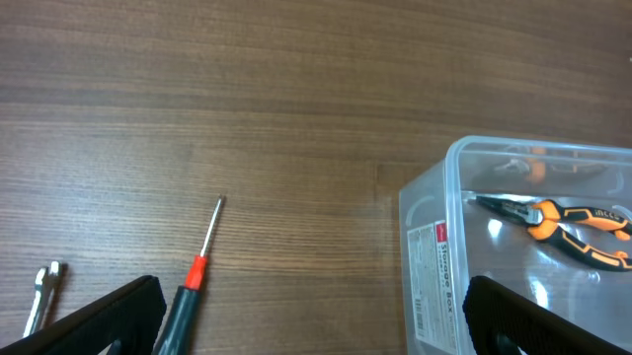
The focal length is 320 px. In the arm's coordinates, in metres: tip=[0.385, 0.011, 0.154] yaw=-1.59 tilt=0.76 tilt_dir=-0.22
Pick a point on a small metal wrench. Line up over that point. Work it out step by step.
Small metal wrench: at (40, 295)
Where the gripper would land: (275, 278)
Offset right in the image ~ -0.159 m
Offset up in the image ~ -0.013 m
Image right, in the arm's axes = (cos(yaw), sin(yaw)) = (cos(-1.59), sin(-1.59)) = (-0.019, -1.000)
Image up, in the arm's axes = (-sin(yaw), cos(yaw)) = (1.000, -0.019)
Move = offset right * image right + offset up * image up = -0.159 * (-0.019, -1.000) + (-0.013) * (1.000, -0.019) = (-0.010, 0.159) m
Goal = tip + move = (0.385, 0.011) + (-0.010, 0.159) = (0.375, 0.170) m
Length of the move = sqrt((-0.010)**2 + 0.159**2) = 0.159 m
Lined up to begin with (within 0.02 m)? 0.159 >= 0.02, so no
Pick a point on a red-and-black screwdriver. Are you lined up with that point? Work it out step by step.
Red-and-black screwdriver: at (193, 286)
Where the gripper would land: (275, 278)
Offset right in the image ~ -0.059 m
Offset up in the image ~ -0.006 m
Image right, in the arm's axes = (cos(yaw), sin(yaw)) = (cos(-1.59), sin(-1.59)) = (-0.019, -1.000)
Image up, in the arm's axes = (-sin(yaw), cos(yaw)) = (1.000, -0.019)
Move = offset right * image right + offset up * image up = -0.059 * (-0.019, -1.000) + (-0.006) * (1.000, -0.019) = (-0.005, 0.059) m
Goal = tip + move = (0.385, 0.011) + (-0.005, 0.059) = (0.380, 0.070) m
Length of the move = sqrt((-0.005)**2 + 0.059**2) = 0.059 m
Lined up (within 0.02 m)? 0.059 >= 0.02, so no
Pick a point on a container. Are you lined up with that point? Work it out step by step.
Container: at (434, 266)
Where the gripper would land: (275, 278)
Offset right in the image ~ 0.100 m
Offset up in the image ~ 0.010 m
Image right, in the arm's axes = (cos(yaw), sin(yaw)) = (cos(-1.59), sin(-1.59)) = (-0.019, -1.000)
Image up, in the arm's axes = (-sin(yaw), cos(yaw)) = (1.000, -0.019)
Move = offset right * image right + offset up * image up = 0.100 * (-0.019, -1.000) + 0.010 * (1.000, -0.019) = (0.008, -0.100) m
Goal = tip + move = (0.385, 0.011) + (0.008, -0.100) = (0.393, -0.089) m
Length of the move = sqrt(0.008**2 + (-0.100)**2) = 0.100 m
Lined up (within 0.02 m)? 0.100 >= 0.02, so no
